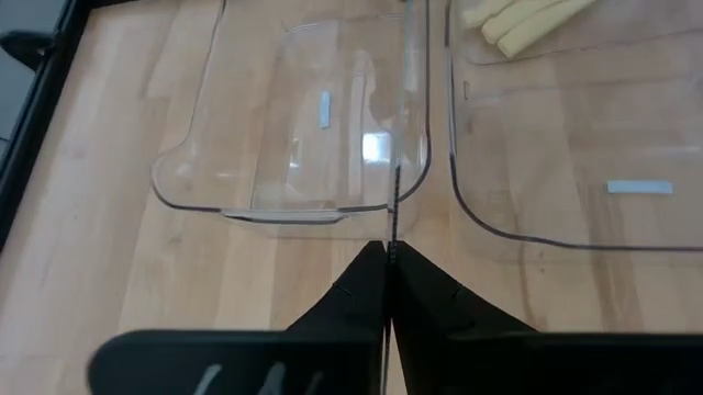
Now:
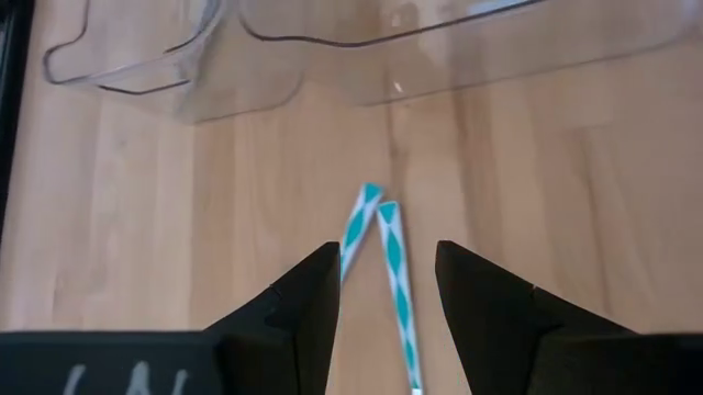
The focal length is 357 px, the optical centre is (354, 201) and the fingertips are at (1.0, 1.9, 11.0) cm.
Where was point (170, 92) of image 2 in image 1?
[297, 225]
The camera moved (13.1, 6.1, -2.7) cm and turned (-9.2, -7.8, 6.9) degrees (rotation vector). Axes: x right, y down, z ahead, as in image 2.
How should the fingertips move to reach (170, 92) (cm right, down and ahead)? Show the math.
Same point in image 1: (297, 225)
Lens distortion: small
With the camera's turn undone = (297, 225) rotated by (9.2, 7.8, -6.9) degrees = (346, 171)
Disparity in x = 346 - 170 = 176 px
Pixels from centre = 346 - 354 = -8 px
Depth = (focal length × move right - pixels from centre × move ahead) / disparity = (357 × 13.1 - (-8) × (-2.7)) / 176 = (4676.7 - 21.6) / 176 = 4655.1 / 176 = 26.4 cm
Right of the camera = (x - centre x) × depth / focal length = (170 - 354) × 26.4 / 357 = -13.6 cm
Down from the camera = (y - centre y) × depth / focal length = (92 - 201) × 26.4 / 357 = -8.1 cm
From the fingertips = (right, down, depth) - fingertips = (-13.6, -8.1, 26.4) - (1.0, 1.9, 11.0) = (-14.6, -10.0, 15.4) cm
Between the fingers? no
